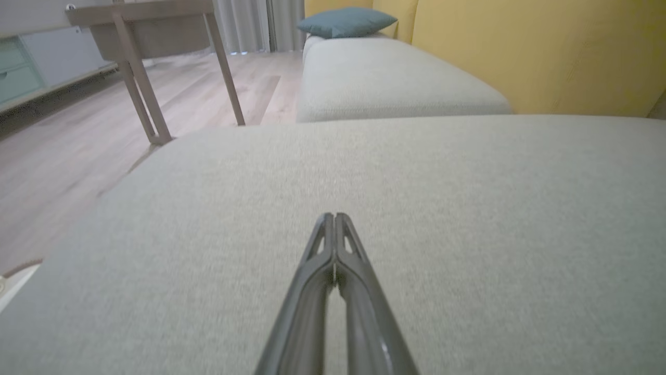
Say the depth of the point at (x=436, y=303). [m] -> 0.179 metres
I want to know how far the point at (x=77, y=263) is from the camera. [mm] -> 220 millimetres
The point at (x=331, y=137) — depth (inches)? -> 15.0 inches
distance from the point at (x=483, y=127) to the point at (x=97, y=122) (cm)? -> 203.2 centimetres
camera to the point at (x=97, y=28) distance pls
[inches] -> 28.7 inches
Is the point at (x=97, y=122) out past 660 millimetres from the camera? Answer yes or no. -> yes
